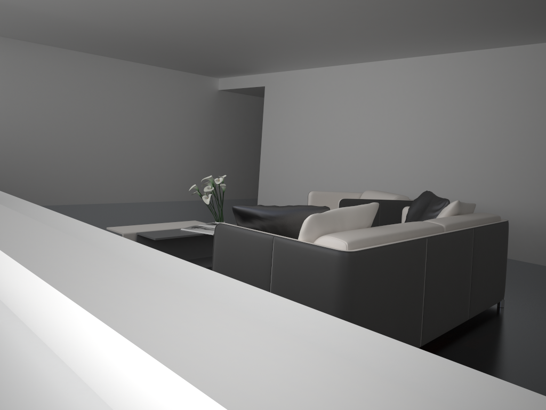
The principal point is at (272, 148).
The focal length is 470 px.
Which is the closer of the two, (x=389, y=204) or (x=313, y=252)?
(x=313, y=252)

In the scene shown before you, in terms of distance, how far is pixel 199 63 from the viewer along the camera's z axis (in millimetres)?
8078

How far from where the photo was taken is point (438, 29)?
16.6 feet

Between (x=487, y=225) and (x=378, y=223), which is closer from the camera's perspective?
(x=487, y=225)

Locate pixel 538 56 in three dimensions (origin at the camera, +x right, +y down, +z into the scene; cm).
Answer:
(303, -105, 537)

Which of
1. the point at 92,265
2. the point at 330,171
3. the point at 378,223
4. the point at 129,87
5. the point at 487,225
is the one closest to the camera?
the point at 92,265

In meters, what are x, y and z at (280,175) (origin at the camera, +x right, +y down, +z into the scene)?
(0.14, 0.48, 8.24)

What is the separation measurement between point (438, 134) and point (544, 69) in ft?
4.71

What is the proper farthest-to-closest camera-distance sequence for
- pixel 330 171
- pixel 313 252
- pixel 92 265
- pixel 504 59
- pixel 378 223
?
1. pixel 330 171
2. pixel 504 59
3. pixel 378 223
4. pixel 313 252
5. pixel 92 265

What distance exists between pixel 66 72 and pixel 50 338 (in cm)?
784

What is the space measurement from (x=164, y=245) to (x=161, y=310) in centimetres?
394

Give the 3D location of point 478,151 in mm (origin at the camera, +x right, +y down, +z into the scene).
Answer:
(2536, 41, 5806)

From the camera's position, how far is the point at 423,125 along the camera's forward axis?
250 inches

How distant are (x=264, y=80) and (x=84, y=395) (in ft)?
27.6

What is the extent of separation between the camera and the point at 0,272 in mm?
598

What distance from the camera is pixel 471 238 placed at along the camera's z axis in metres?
3.07

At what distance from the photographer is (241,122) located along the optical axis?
10117mm

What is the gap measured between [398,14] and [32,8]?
13.0 ft

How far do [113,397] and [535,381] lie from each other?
8.77 feet

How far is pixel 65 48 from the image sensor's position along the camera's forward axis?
7.45 metres

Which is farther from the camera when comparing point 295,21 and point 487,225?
point 295,21

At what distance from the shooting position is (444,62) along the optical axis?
6.18 m

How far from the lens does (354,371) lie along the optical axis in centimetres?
33
